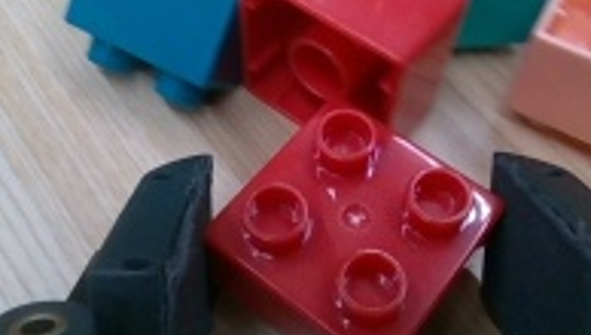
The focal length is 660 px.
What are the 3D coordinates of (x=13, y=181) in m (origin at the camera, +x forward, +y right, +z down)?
(0.118, -0.051, 0.002)

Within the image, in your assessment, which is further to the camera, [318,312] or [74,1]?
[74,1]

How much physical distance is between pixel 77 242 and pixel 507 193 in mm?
70

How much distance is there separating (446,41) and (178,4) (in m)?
0.046

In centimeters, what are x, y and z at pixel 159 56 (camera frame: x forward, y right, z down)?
(11.6, -2.4, -2.0)

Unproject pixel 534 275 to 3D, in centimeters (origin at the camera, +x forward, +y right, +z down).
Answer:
(7.9, 2.9, 1.3)

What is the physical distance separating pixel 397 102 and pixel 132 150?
5.3cm

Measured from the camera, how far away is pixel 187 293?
2.98 inches

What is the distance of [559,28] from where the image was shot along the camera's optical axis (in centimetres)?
11.2

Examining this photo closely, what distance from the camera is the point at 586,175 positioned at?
121mm

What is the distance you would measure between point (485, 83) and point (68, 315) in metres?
0.095

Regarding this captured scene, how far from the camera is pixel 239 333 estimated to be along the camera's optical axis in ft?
0.339

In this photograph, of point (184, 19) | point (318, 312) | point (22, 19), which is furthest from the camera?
point (22, 19)

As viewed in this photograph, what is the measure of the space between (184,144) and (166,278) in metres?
0.058

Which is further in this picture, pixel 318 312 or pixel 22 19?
pixel 22 19

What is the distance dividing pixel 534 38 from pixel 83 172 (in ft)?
0.266

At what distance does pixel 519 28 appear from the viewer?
0.422ft

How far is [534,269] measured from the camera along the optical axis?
0.079m

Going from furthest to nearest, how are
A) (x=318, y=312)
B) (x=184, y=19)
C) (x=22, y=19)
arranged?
(x=22, y=19), (x=184, y=19), (x=318, y=312)

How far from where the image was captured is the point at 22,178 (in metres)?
0.119

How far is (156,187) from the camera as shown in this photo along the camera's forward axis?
0.085 meters

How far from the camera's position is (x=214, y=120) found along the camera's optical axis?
0.413 feet

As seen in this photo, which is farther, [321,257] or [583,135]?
[583,135]
